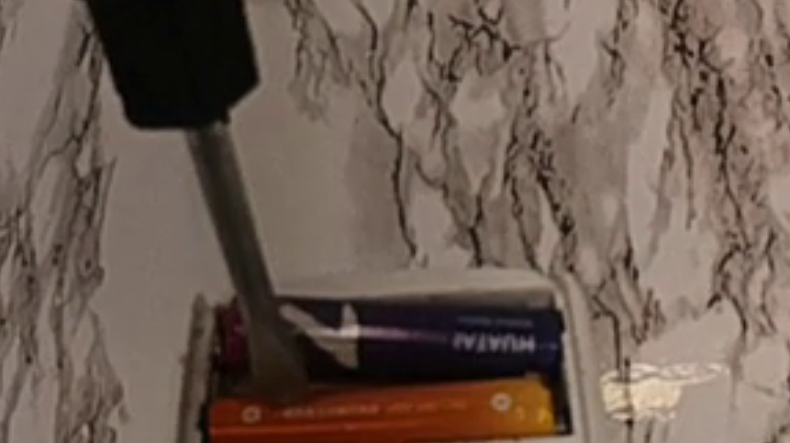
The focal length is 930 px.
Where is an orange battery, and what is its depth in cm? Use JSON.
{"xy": [469, 411], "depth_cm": 11.0}
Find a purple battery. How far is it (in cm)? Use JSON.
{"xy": [350, 337], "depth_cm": 11.6}
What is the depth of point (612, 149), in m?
0.234
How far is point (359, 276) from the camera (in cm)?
12.5
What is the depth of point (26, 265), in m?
0.365
